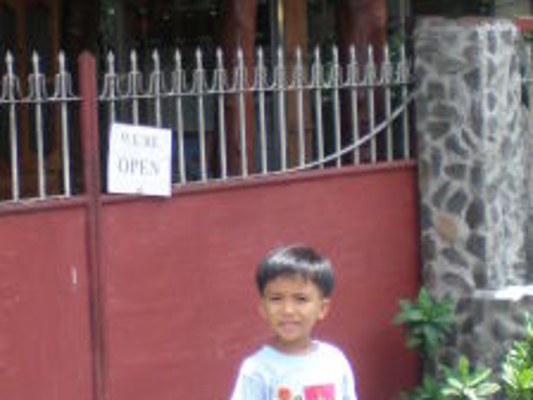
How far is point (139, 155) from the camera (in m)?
6.641
